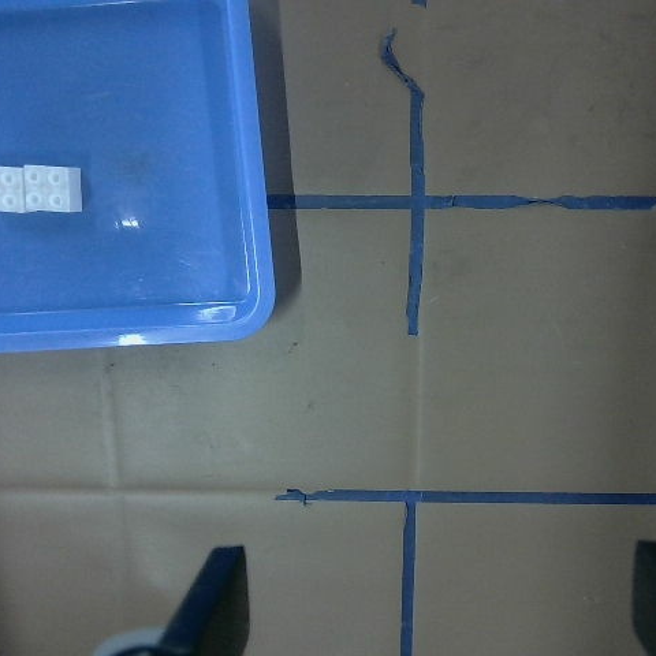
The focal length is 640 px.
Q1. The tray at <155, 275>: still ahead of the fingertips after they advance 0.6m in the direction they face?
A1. no

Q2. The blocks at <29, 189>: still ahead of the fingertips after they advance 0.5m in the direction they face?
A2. no

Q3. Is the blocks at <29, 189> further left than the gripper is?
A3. yes

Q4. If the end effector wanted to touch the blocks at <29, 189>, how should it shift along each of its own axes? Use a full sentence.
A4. It's 0.271m to the left, 0.124m up and 0.309m forward in the gripper's frame.

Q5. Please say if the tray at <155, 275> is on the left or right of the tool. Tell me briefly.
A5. Left, no doubt.

